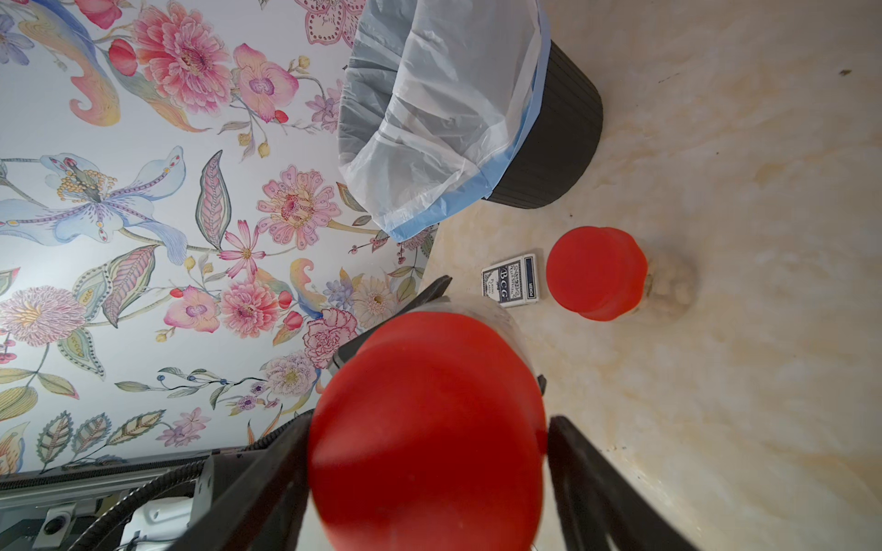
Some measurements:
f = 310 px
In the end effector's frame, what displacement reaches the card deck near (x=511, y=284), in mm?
right: 116, down: 140, forward: 333
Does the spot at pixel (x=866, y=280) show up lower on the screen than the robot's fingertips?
nope
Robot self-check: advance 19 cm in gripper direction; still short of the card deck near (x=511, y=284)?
yep
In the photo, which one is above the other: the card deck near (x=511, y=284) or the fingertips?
the card deck near (x=511, y=284)
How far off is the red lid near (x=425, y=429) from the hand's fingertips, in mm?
23
